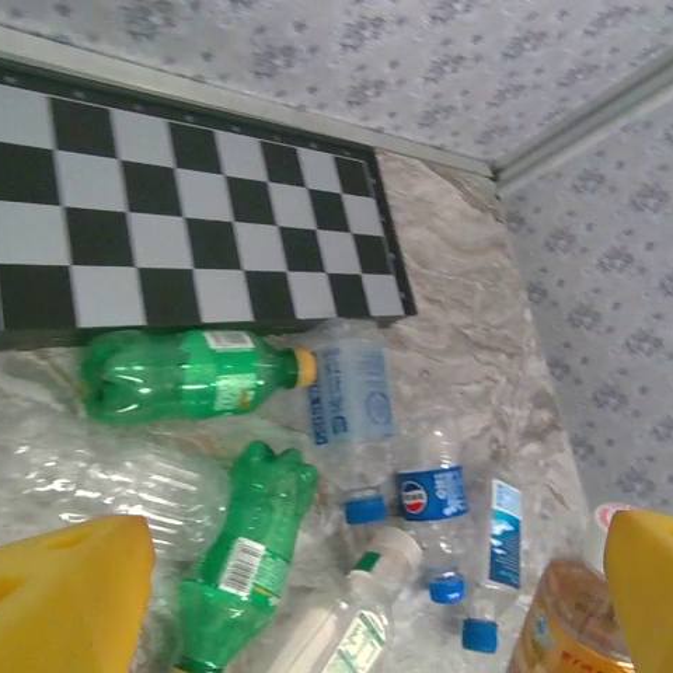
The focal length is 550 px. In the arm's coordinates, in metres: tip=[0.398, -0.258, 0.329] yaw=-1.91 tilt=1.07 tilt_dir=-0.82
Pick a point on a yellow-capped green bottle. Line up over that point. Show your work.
Yellow-capped green bottle: pixel (187, 376)
Going straight down, the gripper lands at: (44, 576)
Error right in the picture ≈ 0.052 m
Error up in the picture ≈ 0.117 m
Picture right, in the arm's axes = (cos(yaw), sin(yaw)) = (cos(-1.91), sin(-1.91)) = (-0.333, -0.943)
Picture up, in the arm's axes = (-sin(yaw), cos(yaw)) = (0.943, -0.333)
Move = error right × picture right + error up × picture up = 0.052 × (-0.333, -0.943) + 0.117 × (0.943, -0.333) = (0.093, -0.088) m
New position = tip + move = (0.398, -0.258) + (0.093, -0.088) = (0.491, -0.346) m
Distance to move = √(0.093² + (-0.088)²) = 0.128 m
Lined up already (within 0.02 m)? 0.128 ≥ 0.02, so no
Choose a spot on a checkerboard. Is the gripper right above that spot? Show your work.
Checkerboard: pixel (178, 209)
Going straight down, the gripper lands at: (44, 576)
Error right in the picture ≈ 0.031 m
Error up in the picture ≈ 0.243 m
Picture right, in the arm's axes = (cos(yaw), sin(yaw)) = (cos(-1.91), sin(-1.91)) = (-0.333, -0.943)
Picture up, in the arm's axes = (-sin(yaw), cos(yaw)) = (0.943, -0.333)
Move = error right × picture right + error up × picture up = 0.031 × (-0.333, -0.943) + 0.243 × (0.943, -0.333) = (0.219, -0.110) m
New position = tip + move = (0.398, -0.258) + (0.219, -0.110) = (0.617, -0.368) m
Distance to move = √(0.219² + (-0.110)²) = 0.245 m
Lined up (within 0.02 m)? 0.245 ≥ 0.02, so no
